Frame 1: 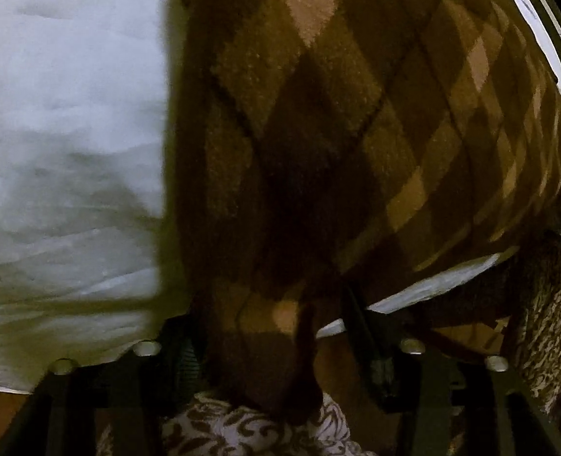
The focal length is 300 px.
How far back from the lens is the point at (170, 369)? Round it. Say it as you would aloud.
seven centimetres
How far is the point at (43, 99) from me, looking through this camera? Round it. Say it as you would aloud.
four centimetres
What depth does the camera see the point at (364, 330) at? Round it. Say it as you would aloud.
nine centimetres
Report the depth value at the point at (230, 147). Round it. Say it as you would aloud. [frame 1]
seven centimetres
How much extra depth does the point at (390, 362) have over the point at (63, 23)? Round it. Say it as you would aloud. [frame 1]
four centimetres
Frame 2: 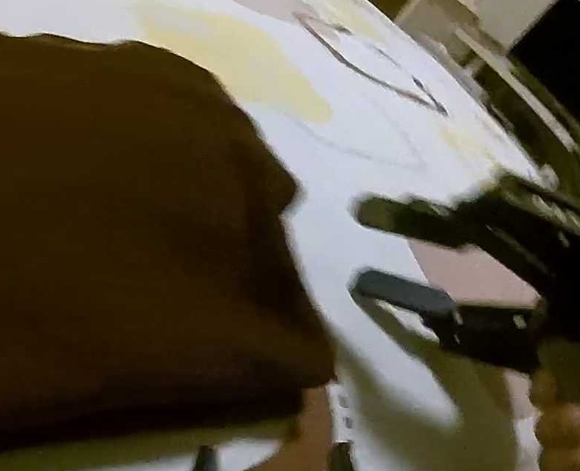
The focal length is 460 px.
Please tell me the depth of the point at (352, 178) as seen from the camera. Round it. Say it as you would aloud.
thirty-eight centimetres
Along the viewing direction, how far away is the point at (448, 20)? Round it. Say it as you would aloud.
two hundred six centimetres
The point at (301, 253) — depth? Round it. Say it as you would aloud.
twenty-seven centimetres
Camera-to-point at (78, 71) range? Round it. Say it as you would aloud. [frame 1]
four centimetres
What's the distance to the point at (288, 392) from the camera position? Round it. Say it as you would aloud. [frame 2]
nineteen centimetres
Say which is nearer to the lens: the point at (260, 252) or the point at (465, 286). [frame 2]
the point at (260, 252)
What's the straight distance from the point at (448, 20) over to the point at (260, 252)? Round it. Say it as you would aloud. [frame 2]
two hundred thirty-four centimetres
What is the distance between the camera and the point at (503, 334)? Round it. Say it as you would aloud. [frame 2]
twenty-four centimetres
